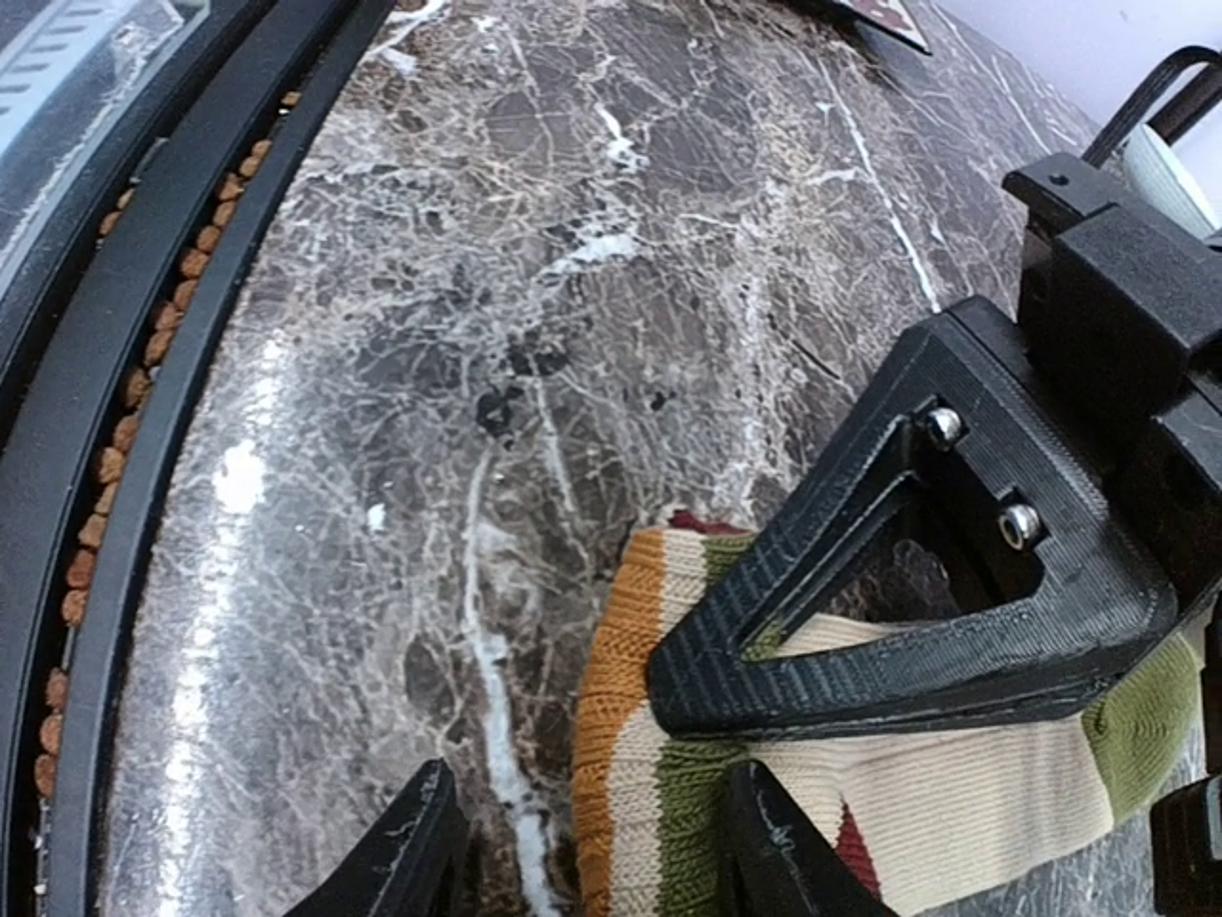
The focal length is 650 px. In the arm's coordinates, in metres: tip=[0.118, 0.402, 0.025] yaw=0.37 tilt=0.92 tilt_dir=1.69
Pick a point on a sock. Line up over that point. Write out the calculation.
Sock: pixel (940, 816)
Going straight down, the gripper lands at: (595, 791)
Error right in the image ≈ 0.090 m
Error up in the image ≈ -0.017 m
Image right, in the arm's axes = (cos(yaw), sin(yaw)) = (cos(0.37), sin(0.37)) = (0.932, 0.362)
Image up, in the arm's axes = (-sin(yaw), cos(yaw)) = (-0.362, 0.932)
Move = error right × image right + error up × image up = 0.090 × (0.932, 0.362) + (-0.017) × (-0.362, 0.932) = (0.090, 0.017) m
Goal = tip + move = (0.118, 0.402) + (0.090, 0.017) = (0.208, 0.419) m
Distance to move = √(0.090² + 0.017²) = 0.092 m
Lined up to begin with (within 0.02 m)? 0.092 ≥ 0.02, so no
